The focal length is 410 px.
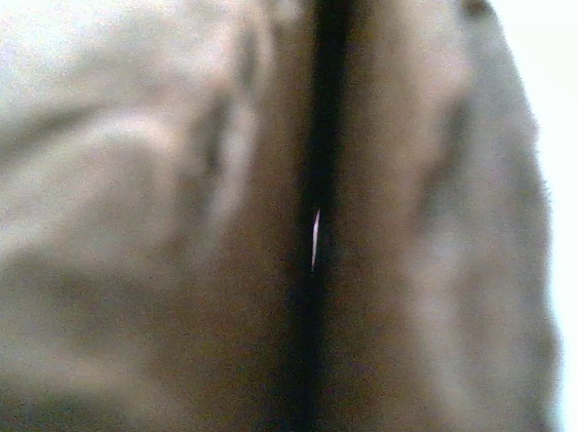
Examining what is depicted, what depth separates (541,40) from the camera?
21.5 centimetres

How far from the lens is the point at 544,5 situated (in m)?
0.226

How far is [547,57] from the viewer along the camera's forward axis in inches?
8.22

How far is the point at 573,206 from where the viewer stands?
0.556ft

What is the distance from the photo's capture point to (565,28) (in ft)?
0.709
